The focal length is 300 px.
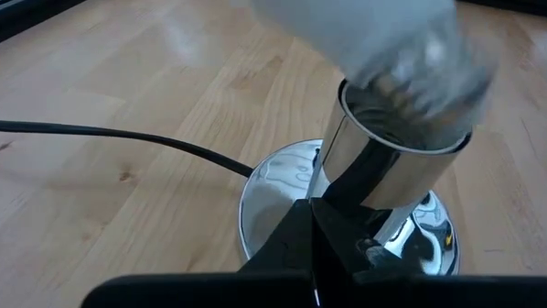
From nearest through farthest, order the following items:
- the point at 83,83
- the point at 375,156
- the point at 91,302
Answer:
1. the point at 91,302
2. the point at 375,156
3. the point at 83,83

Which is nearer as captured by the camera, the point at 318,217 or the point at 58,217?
the point at 318,217

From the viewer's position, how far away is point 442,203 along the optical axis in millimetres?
155

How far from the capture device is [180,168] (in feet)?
0.54

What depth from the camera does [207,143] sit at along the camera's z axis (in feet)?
0.58

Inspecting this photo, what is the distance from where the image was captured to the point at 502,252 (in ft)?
0.47

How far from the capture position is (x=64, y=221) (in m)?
0.14

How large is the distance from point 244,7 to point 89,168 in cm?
23.8

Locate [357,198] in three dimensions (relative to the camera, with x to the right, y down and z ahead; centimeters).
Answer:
(2.7, 1.4, 9.4)

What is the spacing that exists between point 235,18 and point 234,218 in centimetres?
22.8

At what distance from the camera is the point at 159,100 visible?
202 millimetres

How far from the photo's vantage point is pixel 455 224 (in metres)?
0.15

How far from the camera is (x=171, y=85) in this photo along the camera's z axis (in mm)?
214

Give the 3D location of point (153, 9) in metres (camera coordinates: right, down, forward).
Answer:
(-0.118, -0.142, 0.296)

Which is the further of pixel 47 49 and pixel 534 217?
pixel 47 49

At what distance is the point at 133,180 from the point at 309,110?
0.12 metres

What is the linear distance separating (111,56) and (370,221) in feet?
0.76

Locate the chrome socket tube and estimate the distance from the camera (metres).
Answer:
[391, 167], 0.083 metres
